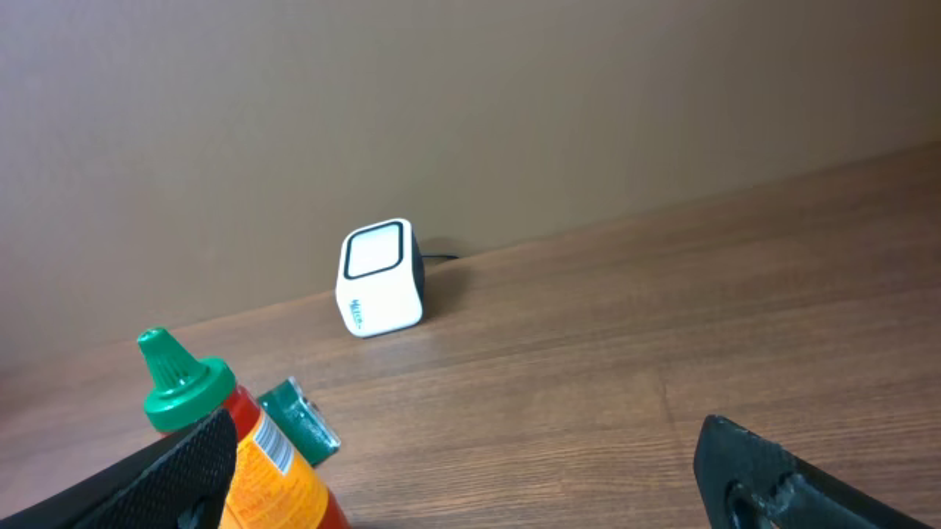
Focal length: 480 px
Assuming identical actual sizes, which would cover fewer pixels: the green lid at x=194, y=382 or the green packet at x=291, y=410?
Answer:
the green packet
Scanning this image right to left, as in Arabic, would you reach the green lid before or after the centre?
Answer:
after
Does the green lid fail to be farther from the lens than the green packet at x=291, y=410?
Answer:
yes
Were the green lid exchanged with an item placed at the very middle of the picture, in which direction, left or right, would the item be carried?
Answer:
left
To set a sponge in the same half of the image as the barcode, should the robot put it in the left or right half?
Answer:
left
